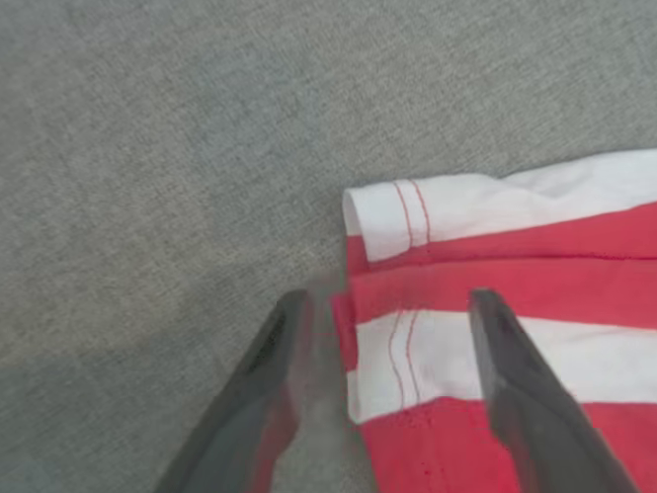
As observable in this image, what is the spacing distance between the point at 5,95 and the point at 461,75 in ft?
0.41

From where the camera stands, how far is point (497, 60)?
150 mm

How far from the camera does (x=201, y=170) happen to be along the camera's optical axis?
13.8 centimetres

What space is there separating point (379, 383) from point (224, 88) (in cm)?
9.2

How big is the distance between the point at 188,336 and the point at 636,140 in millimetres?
159

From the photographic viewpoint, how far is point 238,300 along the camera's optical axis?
13.9cm

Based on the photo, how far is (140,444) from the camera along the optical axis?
0.14 metres

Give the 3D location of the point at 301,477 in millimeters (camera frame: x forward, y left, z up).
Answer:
(141, 7, -65)

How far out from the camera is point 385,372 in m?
0.13

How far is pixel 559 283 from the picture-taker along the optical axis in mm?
134

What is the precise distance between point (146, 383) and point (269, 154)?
69 mm

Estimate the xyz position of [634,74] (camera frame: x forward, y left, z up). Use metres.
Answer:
(0.157, -0.108, 0.061)

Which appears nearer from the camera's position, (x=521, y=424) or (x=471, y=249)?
(x=521, y=424)

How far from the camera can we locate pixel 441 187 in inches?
5.41

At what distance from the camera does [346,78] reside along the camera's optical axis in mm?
144

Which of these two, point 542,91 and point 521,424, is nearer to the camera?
point 521,424

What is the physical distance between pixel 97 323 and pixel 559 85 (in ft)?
0.51

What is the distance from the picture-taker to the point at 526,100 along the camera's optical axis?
0.15 m

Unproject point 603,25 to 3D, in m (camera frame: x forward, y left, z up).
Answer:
(0.155, -0.095, 0.078)

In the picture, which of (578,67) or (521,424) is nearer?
(521,424)

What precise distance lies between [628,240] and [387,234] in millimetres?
77
